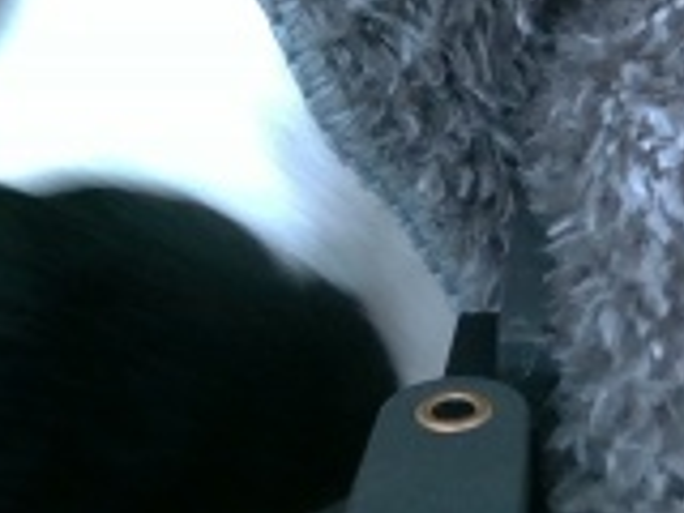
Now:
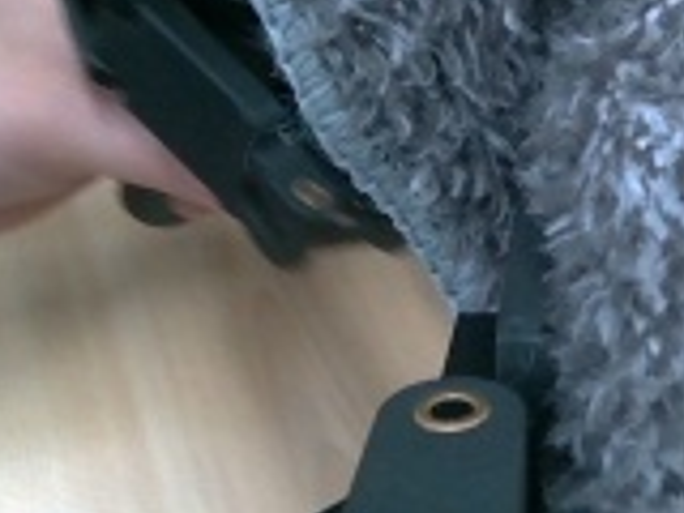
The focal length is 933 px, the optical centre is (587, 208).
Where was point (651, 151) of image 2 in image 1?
moved
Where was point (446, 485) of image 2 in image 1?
on the gripper
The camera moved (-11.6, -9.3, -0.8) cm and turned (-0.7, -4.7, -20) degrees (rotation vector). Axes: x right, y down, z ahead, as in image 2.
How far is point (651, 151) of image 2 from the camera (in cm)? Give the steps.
Same point in image 1: it moved, so can't triangulate
Depth by eye ~ 8.3 cm
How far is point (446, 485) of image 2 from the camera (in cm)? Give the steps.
Same point in image 1: it moves with the camera, so can't triangulate
Depth by eye ~ 6.4 cm
